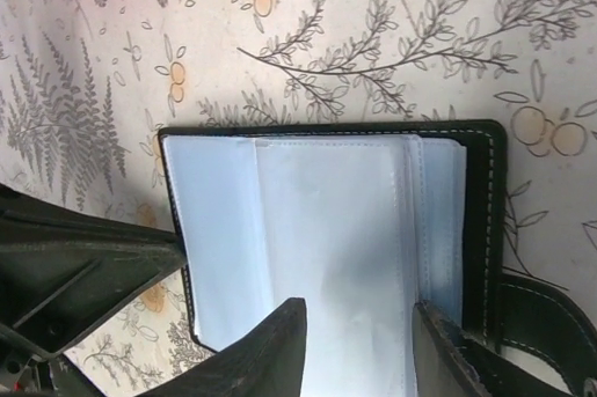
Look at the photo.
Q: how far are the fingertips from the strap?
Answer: roughly 5.3 centimeters
